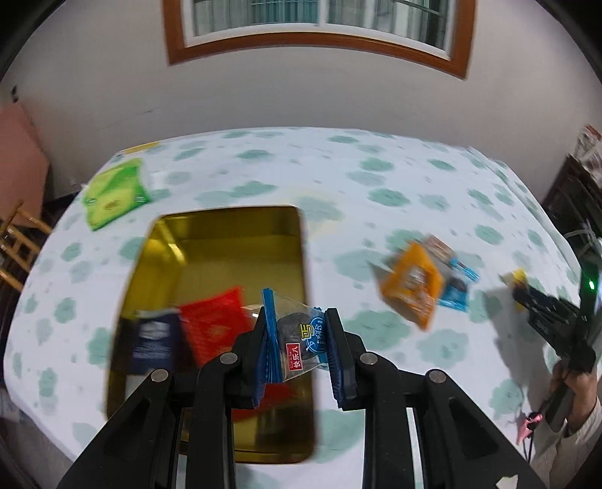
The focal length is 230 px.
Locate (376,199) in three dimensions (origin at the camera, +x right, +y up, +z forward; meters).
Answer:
(0.117, 0.086, 0.332)

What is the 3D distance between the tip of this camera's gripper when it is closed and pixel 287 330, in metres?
0.027

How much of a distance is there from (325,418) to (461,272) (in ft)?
0.686

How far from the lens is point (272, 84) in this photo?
882 millimetres

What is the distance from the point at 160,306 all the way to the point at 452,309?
33.0cm

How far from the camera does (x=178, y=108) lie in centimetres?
93.9

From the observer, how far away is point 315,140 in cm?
45.3

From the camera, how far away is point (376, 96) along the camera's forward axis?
901 mm

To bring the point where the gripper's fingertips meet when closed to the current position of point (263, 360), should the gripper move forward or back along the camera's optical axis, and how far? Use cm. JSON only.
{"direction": "back", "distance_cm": 5.0}

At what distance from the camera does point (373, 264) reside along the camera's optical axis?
25.9 centimetres

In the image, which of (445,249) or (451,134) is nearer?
(445,249)

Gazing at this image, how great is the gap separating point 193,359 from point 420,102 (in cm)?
134.4

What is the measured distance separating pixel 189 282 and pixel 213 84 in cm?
112.0

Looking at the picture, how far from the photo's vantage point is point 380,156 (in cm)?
41.9

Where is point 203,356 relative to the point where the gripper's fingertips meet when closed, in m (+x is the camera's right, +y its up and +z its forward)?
(-0.074, -0.043, 0.027)

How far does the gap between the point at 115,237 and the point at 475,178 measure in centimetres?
73.3

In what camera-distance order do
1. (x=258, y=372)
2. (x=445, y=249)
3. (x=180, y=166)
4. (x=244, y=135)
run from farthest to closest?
(x=244, y=135) → (x=180, y=166) → (x=445, y=249) → (x=258, y=372)

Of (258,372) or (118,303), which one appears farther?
(118,303)

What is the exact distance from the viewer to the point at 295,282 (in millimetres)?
244

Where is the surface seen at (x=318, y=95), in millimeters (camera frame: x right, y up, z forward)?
(90, 773, 927)

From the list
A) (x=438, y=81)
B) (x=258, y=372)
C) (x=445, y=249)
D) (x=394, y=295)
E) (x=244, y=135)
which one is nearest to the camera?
(x=258, y=372)

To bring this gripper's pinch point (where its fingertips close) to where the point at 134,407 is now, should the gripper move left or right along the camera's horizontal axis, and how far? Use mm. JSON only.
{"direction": "left", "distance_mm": 49}

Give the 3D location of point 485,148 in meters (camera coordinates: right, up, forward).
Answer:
(1.182, 0.685, 0.998)

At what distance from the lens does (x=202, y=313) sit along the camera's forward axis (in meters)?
0.179

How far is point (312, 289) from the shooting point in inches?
9.43

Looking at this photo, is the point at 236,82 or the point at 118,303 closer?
the point at 118,303

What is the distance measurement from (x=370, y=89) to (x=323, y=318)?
1.185m
